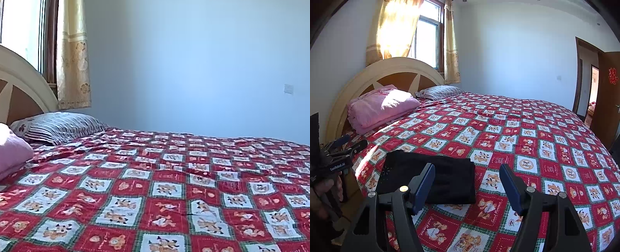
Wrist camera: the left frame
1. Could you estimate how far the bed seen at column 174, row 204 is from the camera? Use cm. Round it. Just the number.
57
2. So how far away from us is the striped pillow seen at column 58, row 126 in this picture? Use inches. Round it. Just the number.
48
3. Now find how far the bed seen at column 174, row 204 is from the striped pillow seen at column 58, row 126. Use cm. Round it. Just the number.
86
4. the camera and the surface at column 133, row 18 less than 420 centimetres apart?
yes
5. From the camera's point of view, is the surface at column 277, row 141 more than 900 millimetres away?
yes
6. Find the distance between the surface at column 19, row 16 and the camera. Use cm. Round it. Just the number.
153
